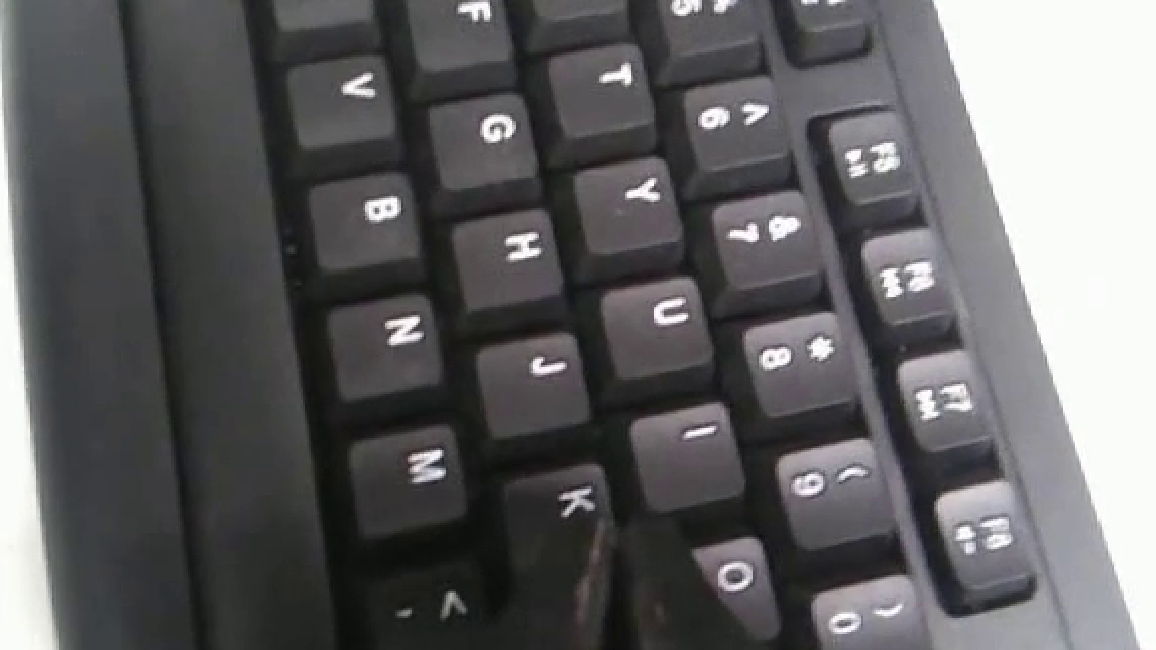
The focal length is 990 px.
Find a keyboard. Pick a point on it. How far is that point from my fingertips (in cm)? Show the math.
Where the fingertips would meet: pixel (616, 642), depth ≈ 12.0 cm
Keyboard: pixel (473, 237), depth ≈ 14.3 cm
Forward = object depth − fingertip depth = 14.3 − 12.0 = 2.3 cm
Right of the fingertips ≈ -2.0 cm
Down from the fingertips ≈ -5.2 cm
Straight-line distance = √(forward² + right² + down²) = √(2.3² + (-2.0)² + (-5.2)²) = 6.0 cm
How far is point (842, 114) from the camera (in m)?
0.155
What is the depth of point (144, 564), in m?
0.133
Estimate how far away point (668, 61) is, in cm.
15.2
